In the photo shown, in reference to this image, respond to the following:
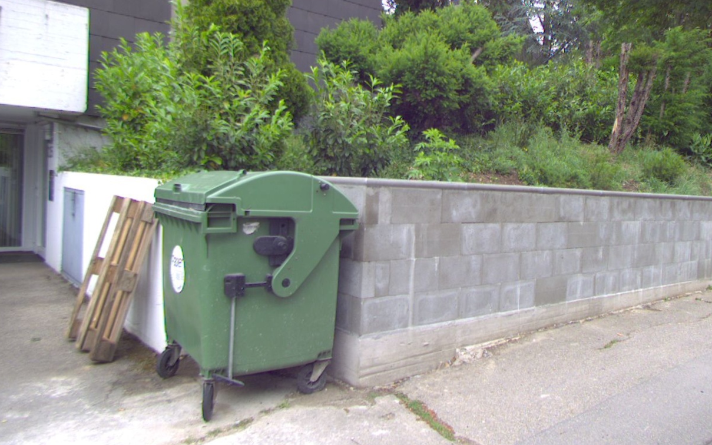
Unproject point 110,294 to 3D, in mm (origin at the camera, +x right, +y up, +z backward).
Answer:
(-1995, -566, -5019)

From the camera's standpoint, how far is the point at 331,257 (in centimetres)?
388

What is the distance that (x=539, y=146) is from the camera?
8744 mm

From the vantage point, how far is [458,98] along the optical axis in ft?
23.7

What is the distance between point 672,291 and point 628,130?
494 centimetres

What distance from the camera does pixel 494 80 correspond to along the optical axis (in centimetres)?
880

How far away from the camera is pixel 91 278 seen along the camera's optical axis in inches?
204

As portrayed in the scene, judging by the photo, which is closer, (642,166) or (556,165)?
(556,165)

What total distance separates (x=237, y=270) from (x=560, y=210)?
3.26 m

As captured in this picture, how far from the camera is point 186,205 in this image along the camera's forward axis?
3707 millimetres

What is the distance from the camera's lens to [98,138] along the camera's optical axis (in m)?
8.62

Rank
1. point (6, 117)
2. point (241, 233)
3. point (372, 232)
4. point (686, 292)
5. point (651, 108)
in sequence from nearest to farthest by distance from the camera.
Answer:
1. point (241, 233)
2. point (372, 232)
3. point (686, 292)
4. point (6, 117)
5. point (651, 108)

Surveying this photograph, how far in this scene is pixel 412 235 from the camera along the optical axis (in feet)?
14.2

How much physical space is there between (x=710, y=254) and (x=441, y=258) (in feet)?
16.1

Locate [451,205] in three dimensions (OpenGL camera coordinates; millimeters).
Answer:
(750, 131, -4520)

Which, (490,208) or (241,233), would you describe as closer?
(241,233)

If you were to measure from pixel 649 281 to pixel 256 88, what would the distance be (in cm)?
477

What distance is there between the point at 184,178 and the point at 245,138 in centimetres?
80

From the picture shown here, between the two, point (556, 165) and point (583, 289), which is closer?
point (583, 289)

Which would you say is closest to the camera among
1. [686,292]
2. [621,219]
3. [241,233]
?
[241,233]

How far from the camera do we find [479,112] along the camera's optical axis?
29.6ft

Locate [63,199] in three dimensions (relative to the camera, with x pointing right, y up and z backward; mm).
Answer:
(-3811, 300, -8045)

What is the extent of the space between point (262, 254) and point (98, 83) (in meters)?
5.71
